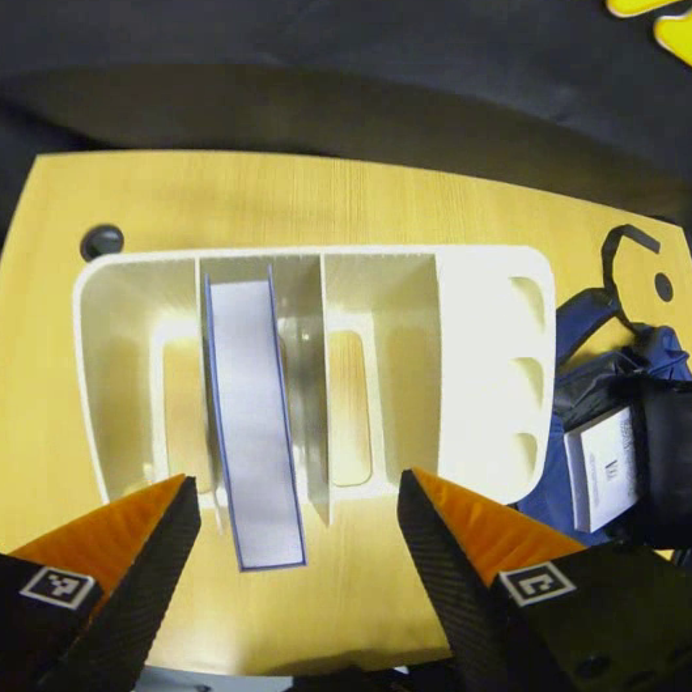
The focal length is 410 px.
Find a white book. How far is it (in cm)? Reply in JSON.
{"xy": [242, 342], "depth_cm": 17.9}
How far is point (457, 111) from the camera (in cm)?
35.0
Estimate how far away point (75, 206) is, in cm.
42.2
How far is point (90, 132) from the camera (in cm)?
40.5
